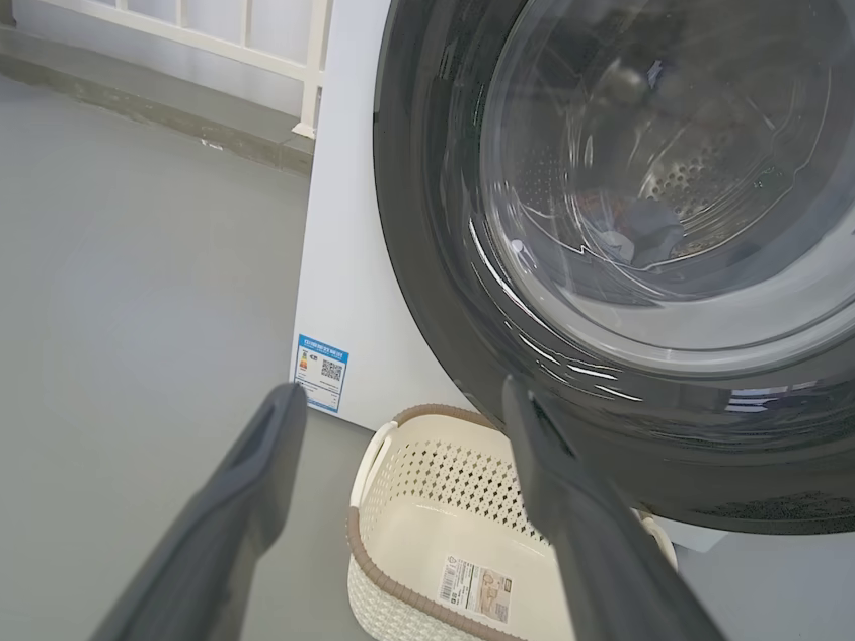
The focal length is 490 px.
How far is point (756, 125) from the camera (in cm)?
37.9
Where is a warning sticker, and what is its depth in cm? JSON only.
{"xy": [472, 587], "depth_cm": 52.3}
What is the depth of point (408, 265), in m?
0.463
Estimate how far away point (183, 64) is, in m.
1.339
